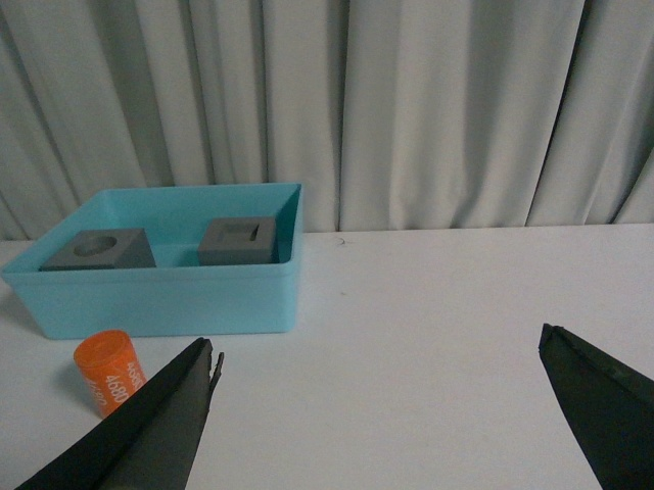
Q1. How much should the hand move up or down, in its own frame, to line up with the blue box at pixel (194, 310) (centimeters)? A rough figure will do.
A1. down 22

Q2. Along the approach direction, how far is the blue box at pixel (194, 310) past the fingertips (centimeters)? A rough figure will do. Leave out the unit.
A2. 29

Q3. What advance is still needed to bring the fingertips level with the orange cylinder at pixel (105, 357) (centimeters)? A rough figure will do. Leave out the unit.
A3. 18

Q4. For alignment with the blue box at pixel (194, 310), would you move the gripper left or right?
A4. left

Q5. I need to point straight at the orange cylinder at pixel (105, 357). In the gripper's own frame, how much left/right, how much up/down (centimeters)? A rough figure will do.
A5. left 20, then down 19

